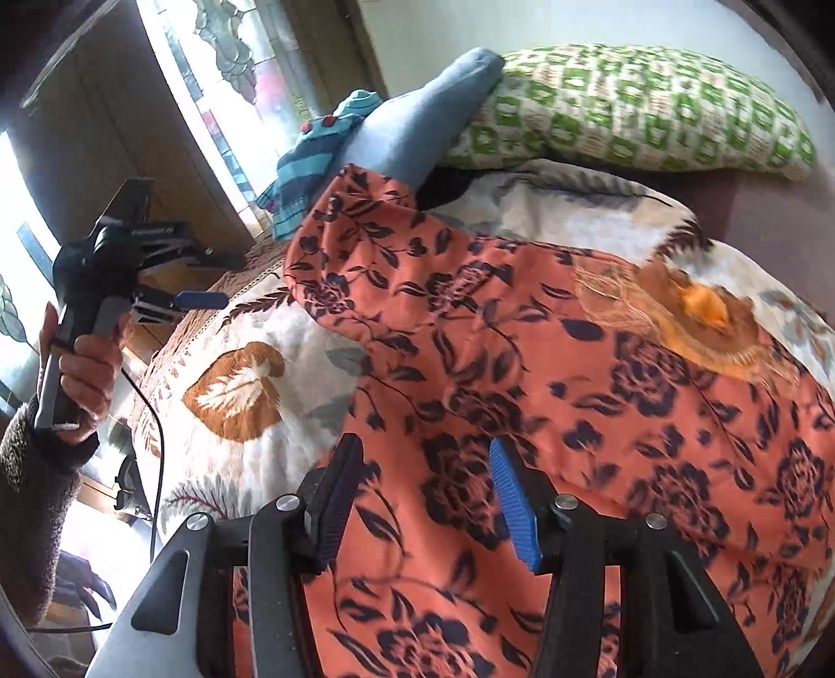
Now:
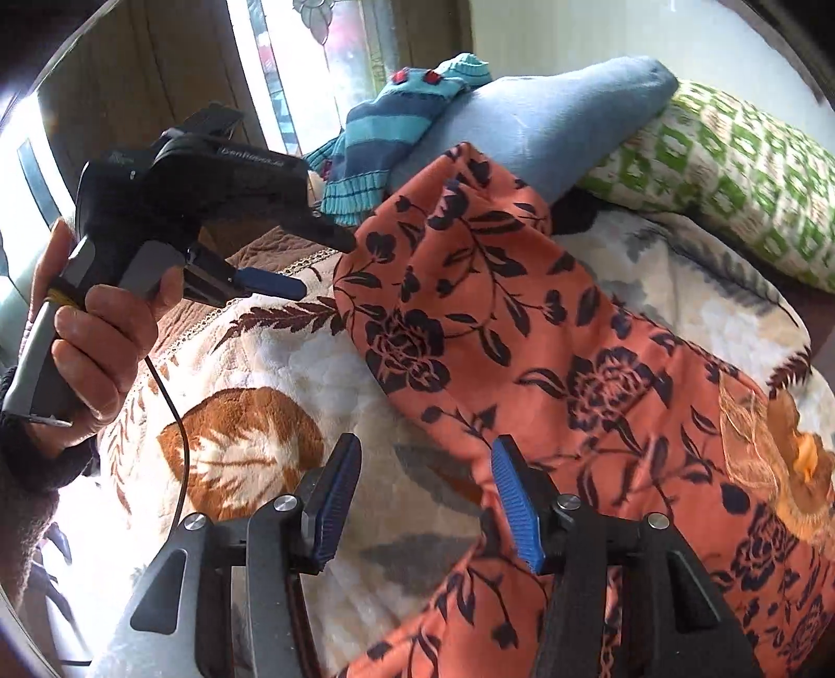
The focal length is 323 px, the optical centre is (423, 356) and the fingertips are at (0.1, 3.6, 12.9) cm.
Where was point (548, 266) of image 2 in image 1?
[408, 223]
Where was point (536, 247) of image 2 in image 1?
[396, 214]
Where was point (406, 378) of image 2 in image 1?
[326, 310]
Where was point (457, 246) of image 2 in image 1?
[345, 228]
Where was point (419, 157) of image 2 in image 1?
[327, 181]
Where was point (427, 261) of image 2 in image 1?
[329, 242]
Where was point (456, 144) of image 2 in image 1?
[343, 166]
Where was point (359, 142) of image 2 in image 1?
[286, 182]
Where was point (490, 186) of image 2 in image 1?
[369, 187]
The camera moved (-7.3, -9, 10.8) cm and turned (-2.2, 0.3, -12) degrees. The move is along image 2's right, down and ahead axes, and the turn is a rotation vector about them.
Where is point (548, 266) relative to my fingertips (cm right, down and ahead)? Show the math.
Same point in image 1: (408, 223)
Lens distortion: too large to triangulate
Depth by eye ~ 19.5 cm
Right of the camera ~ 8.2 cm
Down from the camera ~ -5.9 cm
Offset = (right, down, depth) - fingertips = (8.2, -5.9, 19.5) - (0.1, 3.6, 12.9) = (8.1, -9.5, 6.6) cm
Would the fingertips close on that exact spot? no
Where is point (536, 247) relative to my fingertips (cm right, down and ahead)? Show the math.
Same point in image 1: (396, 214)
Lens distortion: too large to triangulate
Depth by eye ~ 19.2 cm
Right of the camera ~ 7.4 cm
Down from the camera ~ -7.1 cm
Offset = (right, down, depth) - fingertips = (7.4, -7.1, 19.2) - (0.1, 3.6, 12.9) = (7.3, -10.7, 6.3) cm
Would the fingertips close on that exact spot? no
